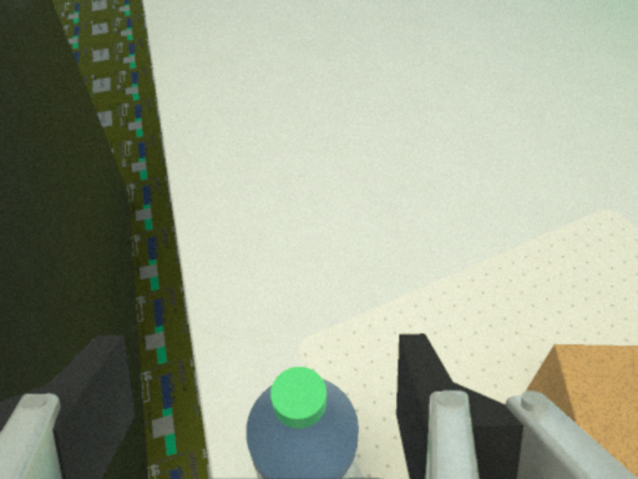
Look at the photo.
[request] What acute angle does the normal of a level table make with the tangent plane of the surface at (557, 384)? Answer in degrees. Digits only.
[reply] 0
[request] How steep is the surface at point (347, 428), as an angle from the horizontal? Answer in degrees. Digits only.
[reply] 56
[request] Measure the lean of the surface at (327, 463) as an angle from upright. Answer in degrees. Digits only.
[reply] 34
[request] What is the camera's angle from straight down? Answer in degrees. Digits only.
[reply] 41
